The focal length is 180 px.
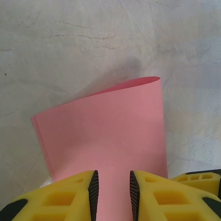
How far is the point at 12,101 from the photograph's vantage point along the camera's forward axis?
0.08m

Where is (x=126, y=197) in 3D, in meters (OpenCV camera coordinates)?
(0.012, 0.064, 0.132)

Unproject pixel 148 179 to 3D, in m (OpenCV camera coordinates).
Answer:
(0.016, 0.030, 0.077)

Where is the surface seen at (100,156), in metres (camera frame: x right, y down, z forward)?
(-0.007, 0.029, 0.114)

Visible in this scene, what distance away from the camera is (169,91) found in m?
0.18

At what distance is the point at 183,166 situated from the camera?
23.1 centimetres

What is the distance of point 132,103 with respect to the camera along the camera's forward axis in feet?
0.39

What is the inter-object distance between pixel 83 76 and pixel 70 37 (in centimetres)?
2.2

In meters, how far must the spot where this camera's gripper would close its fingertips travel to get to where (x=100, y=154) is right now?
0.02

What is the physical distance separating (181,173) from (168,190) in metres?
0.18

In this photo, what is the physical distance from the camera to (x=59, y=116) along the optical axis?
0.316 feet

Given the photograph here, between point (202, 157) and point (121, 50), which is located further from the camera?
point (202, 157)

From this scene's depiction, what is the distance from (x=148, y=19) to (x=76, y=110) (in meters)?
0.10

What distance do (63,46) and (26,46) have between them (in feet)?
0.06

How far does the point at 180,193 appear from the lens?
67 millimetres

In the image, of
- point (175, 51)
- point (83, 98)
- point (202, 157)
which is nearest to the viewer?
point (83, 98)

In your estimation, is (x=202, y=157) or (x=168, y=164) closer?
(x=168, y=164)

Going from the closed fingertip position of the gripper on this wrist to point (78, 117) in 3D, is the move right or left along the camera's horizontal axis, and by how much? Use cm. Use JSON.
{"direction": "left", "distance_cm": 2.0}

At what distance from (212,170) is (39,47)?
19.1 cm

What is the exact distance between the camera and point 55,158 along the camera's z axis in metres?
0.10

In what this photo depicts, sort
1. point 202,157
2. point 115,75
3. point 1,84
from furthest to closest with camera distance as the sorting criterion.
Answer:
1. point 202,157
2. point 115,75
3. point 1,84

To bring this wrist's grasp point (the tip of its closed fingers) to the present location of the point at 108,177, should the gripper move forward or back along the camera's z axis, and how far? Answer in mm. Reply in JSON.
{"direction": "forward", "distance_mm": 28}

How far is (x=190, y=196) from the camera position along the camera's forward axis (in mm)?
62

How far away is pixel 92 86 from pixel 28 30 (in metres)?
0.04

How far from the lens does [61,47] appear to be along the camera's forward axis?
94 mm

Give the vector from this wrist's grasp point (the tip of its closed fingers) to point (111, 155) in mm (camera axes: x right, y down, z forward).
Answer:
(-1, -6, 25)
